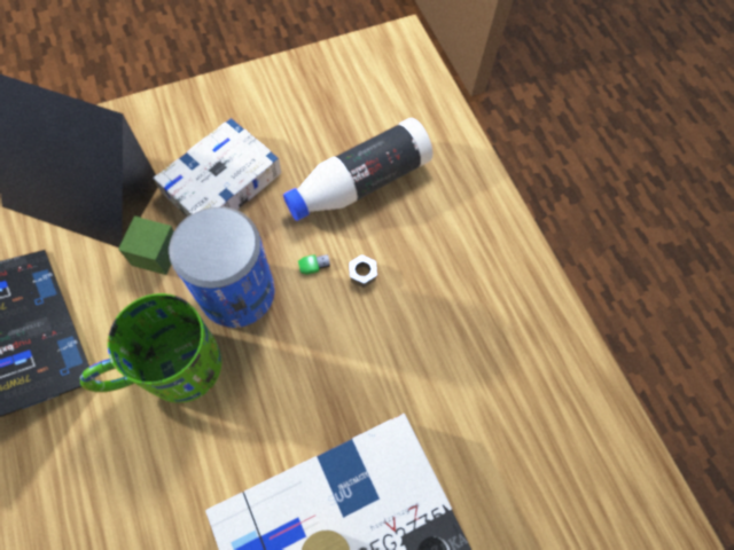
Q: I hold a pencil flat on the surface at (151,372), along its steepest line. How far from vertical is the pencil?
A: ~90°
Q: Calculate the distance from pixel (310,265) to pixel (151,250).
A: ~15 cm
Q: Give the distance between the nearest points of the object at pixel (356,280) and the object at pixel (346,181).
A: ~6 cm
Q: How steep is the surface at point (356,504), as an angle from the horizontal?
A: ~0°
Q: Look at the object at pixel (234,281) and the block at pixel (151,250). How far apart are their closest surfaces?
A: ~4 cm
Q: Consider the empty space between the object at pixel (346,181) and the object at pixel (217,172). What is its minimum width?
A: ~3 cm
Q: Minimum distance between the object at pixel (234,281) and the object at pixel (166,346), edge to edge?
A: ~1 cm
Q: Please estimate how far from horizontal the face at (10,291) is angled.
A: ~17°
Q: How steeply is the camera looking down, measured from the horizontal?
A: ~67°
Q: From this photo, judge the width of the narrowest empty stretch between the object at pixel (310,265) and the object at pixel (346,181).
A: ~4 cm
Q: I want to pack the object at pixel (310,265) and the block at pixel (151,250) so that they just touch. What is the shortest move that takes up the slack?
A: ~12 cm
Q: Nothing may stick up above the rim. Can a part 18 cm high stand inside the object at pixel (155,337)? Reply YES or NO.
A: NO
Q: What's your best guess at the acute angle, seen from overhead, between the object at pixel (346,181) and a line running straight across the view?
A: ~32°
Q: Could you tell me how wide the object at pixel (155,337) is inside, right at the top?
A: ~7 cm
